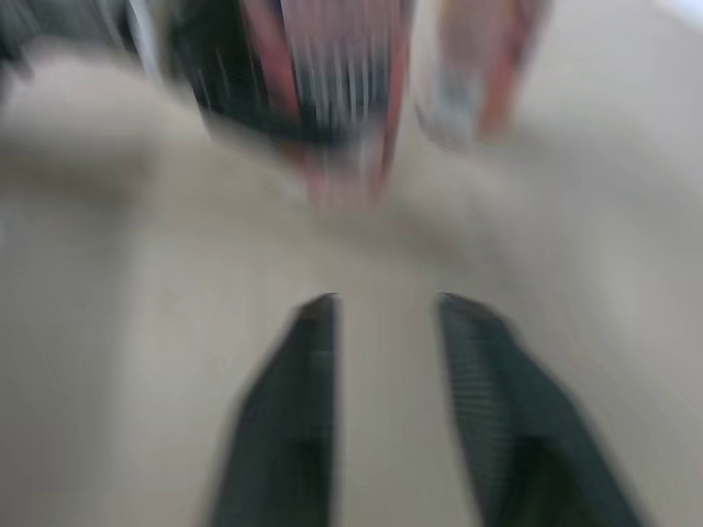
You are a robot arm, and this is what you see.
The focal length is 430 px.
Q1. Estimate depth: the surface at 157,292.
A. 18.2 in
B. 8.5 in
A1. B

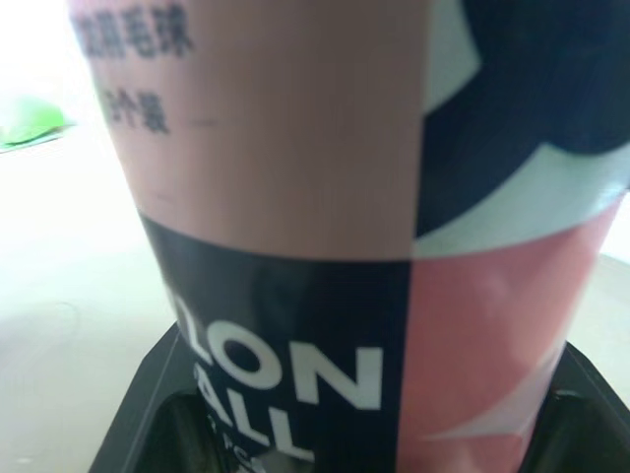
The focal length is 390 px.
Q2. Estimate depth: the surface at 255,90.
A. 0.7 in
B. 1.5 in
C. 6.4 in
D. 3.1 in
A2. B

